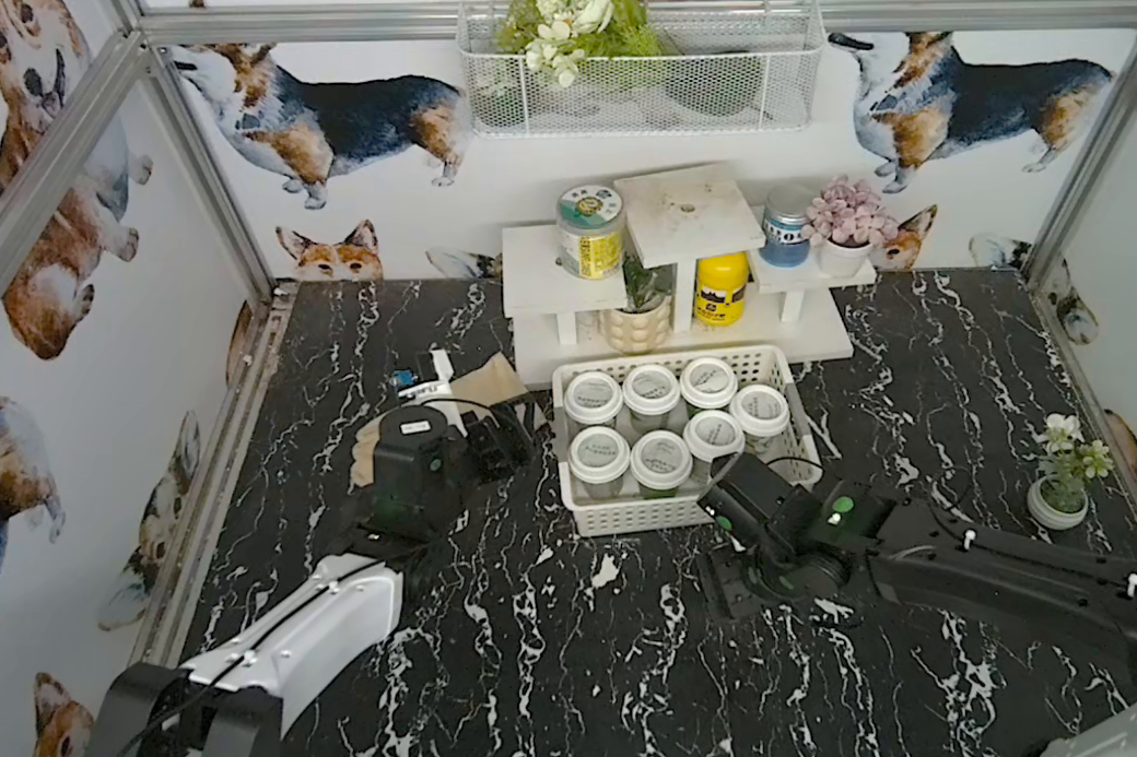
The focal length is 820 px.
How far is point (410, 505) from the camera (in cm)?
66.9
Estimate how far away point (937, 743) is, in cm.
82.1
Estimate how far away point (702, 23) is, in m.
0.932
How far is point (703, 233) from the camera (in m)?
0.981
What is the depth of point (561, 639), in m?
0.888
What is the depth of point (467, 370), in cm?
112.5
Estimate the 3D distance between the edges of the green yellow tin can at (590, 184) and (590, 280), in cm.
11.6
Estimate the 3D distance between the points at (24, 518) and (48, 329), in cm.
18.0
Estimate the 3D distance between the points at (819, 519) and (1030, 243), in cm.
84.5
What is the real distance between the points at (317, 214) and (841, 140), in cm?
74.4
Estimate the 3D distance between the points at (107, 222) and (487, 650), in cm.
62.4
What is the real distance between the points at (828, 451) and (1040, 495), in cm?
24.5
